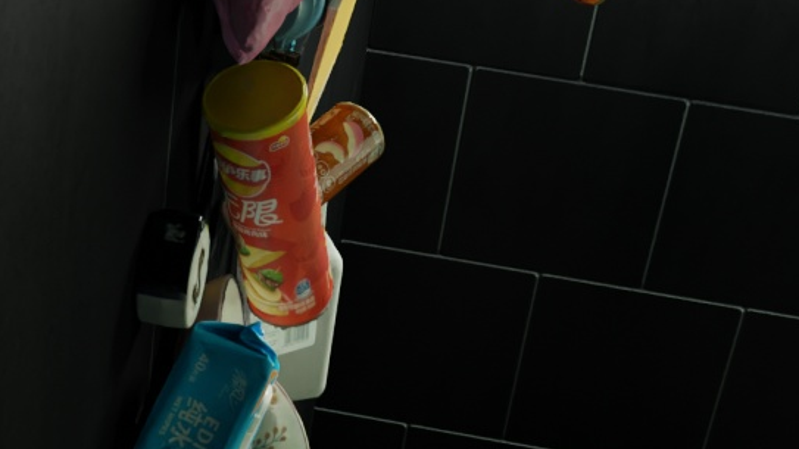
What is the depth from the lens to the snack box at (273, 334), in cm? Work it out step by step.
Opposite edges: (220, 305), (335, 305)
Physical size parallel to the image plane: about 10.7 cm
Size in the image = 335 - 220 = 115 px
Focal length: about 1350 px
Depth = focal length * physical size / size in the image = 1350 * 10.7 / 115 = 125.6 cm
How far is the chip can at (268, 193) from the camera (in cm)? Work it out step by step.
Opposite edges: (249, 61), (293, 326)
Physical size parallel to the image plane: about 19.2 cm
Size in the image = sqrt((293 - 249)^2 + (326 - 61)^2) = 269 px
Depth = focal length * physical size / size in the image = 1350 * 19.2 / 269 = 96.4 cm
